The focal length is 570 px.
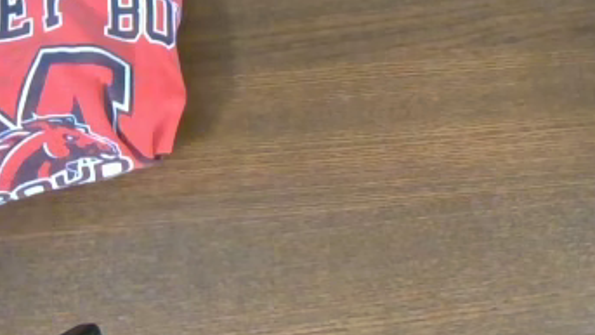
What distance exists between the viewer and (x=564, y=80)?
33.5 cm

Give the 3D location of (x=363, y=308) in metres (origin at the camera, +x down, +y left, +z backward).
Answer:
(0.078, -0.038, -0.313)

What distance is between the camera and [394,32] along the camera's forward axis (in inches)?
14.29

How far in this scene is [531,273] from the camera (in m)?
0.304

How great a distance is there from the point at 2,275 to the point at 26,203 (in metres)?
0.042

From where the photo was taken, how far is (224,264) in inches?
13.10

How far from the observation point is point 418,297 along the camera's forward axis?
31.0cm

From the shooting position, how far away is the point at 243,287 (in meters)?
0.327

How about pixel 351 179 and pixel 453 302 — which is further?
pixel 351 179

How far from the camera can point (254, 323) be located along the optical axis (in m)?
0.320

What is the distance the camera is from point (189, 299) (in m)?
0.330

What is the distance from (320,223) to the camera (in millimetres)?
332

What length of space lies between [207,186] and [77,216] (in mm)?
77

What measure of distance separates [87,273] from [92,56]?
122mm

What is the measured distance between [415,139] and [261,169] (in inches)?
3.74

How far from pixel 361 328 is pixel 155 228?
0.437 ft

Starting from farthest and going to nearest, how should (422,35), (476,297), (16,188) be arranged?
1. (422,35)
2. (16,188)
3. (476,297)

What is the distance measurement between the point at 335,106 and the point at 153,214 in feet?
0.412

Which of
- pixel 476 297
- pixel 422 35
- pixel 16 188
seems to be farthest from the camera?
pixel 422 35

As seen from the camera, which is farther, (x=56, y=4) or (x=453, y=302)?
(x=56, y=4)

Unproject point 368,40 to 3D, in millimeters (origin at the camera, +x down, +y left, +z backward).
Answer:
(-83, -47, -364)

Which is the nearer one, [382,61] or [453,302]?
[453,302]

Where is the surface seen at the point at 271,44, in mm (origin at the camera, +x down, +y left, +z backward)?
(-80, 15, -373)
